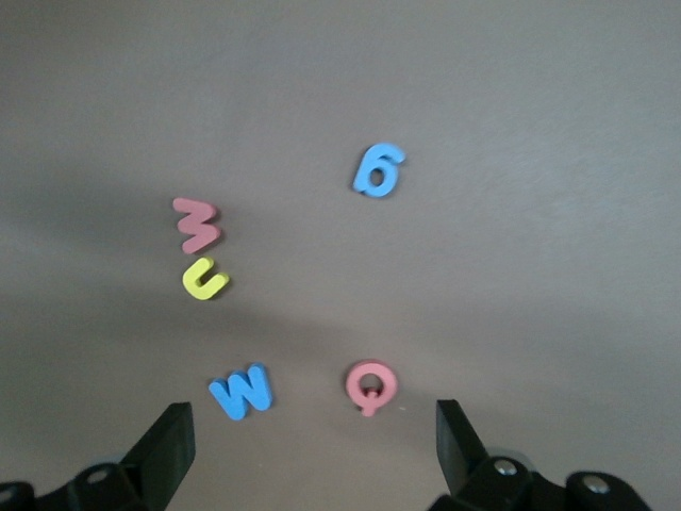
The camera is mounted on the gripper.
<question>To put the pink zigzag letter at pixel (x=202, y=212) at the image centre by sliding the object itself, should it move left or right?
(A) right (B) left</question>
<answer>(A) right</answer>
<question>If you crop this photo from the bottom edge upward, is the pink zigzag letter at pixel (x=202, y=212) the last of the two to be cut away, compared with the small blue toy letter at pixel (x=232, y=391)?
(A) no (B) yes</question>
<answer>(B) yes</answer>
